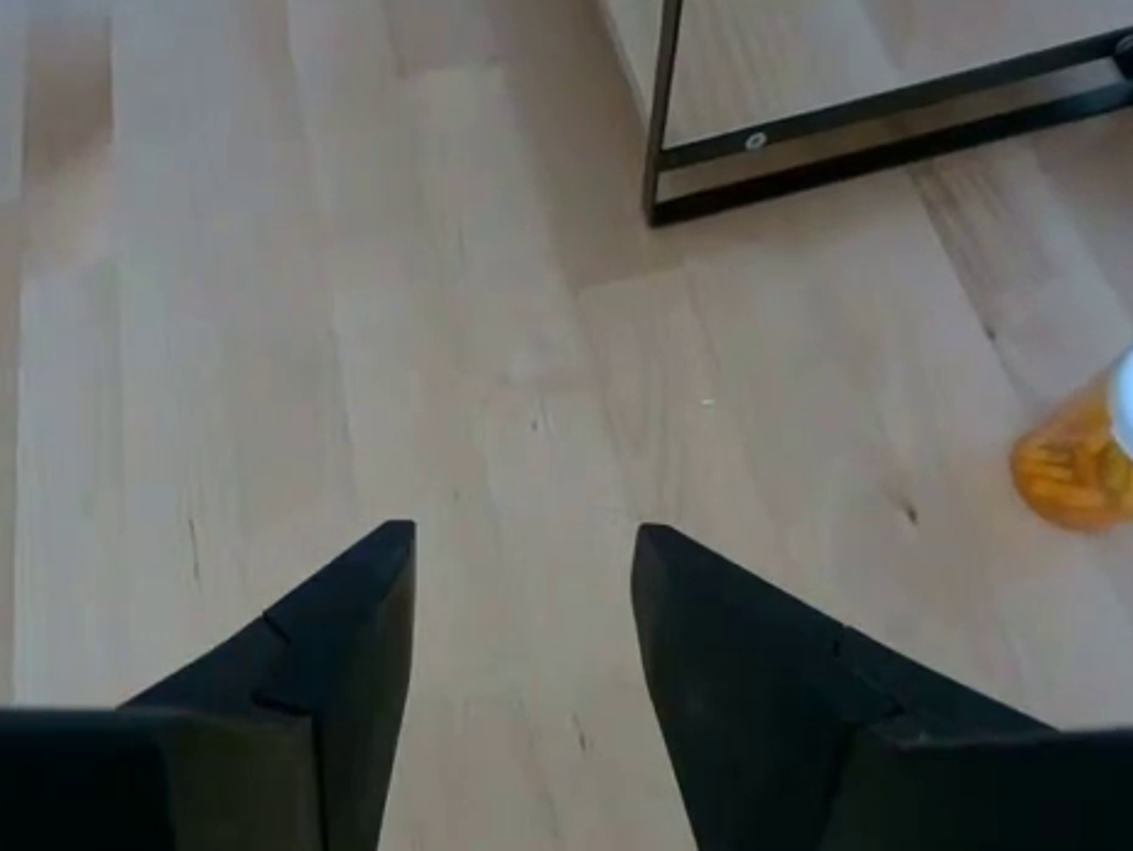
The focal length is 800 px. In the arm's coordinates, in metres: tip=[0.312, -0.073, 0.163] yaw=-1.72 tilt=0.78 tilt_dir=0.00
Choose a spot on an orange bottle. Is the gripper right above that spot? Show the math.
Orange bottle: at (1131, 437)
Going straight down, the gripper lands at: (562, 687)
Offset right in the image ≈ 0.152 m
Offset up in the image ≈ 0.052 m
Image right, in the arm's axes = (cos(yaw), sin(yaw)) = (cos(-1.72), sin(-1.72)) = (-0.149, -0.989)
Image up, in the arm's axes = (-sin(yaw), cos(yaw)) = (0.989, -0.149)
Move = offset right × image right + offset up × image up = 0.152 × (-0.149, -0.989) + 0.052 × (0.989, -0.149) = (0.029, -0.158) m
New position = tip + move = (0.312, -0.073) + (0.029, -0.158) = (0.341, -0.231) m
Length of the move = √(0.029² + (-0.158)²) = 0.161 m
Lined up (within 0.02 m)? 0.161 ≥ 0.02, so no
